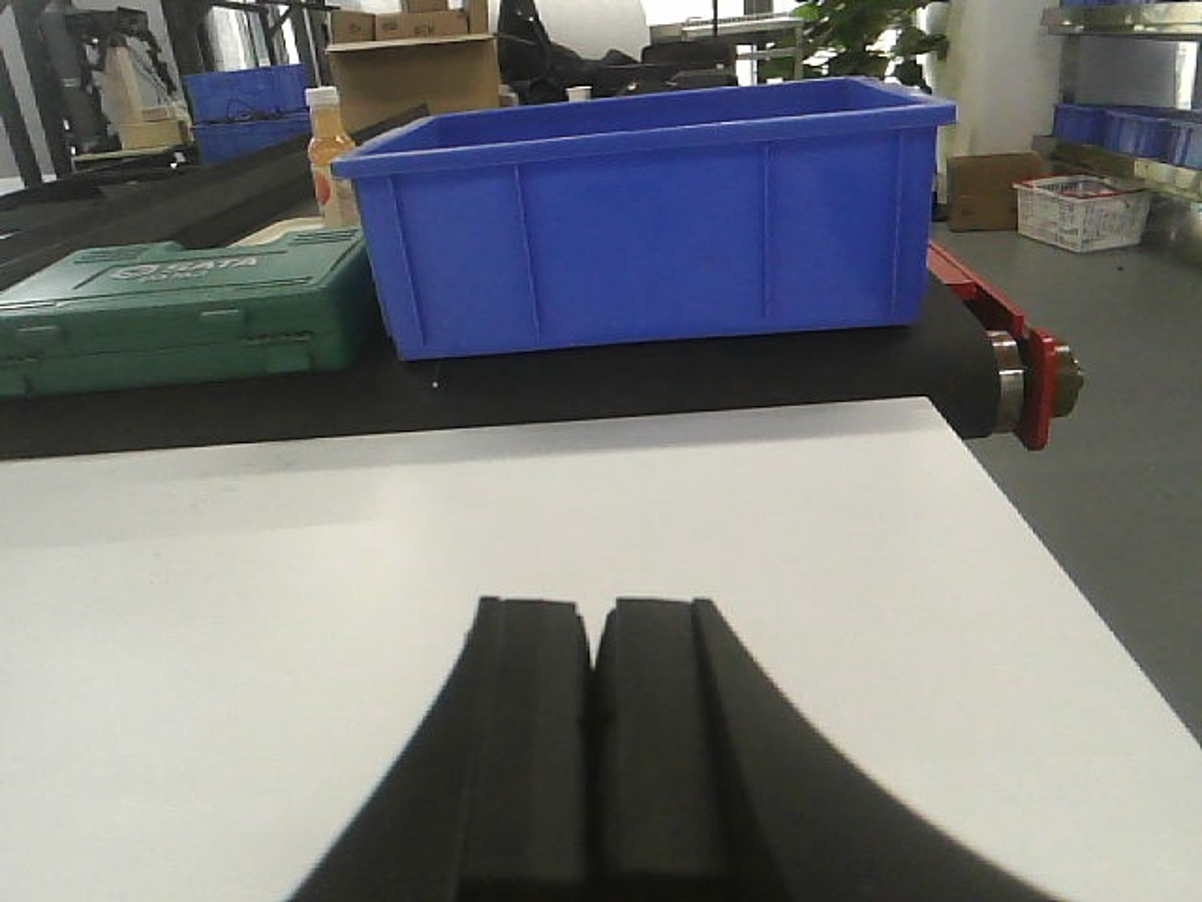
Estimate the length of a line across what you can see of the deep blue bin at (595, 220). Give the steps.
True size: about 44.0 cm
Endpoints: (366, 237), (930, 196)
Size in pixels = sqrt((930 - 366)^2 + (237 - 196)^2) = 565 px
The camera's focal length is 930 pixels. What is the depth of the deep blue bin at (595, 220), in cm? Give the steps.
Distance = focal length * true size / size in pixels = 930 * 44.0 / 565 = 72.4 cm
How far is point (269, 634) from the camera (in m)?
0.51
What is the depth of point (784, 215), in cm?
71.6
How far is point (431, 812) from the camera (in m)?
0.08
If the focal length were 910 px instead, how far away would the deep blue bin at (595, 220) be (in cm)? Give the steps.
Distance = focal length * true size / size in pixels = 910 * 44.0 / 565 = 70.9 cm
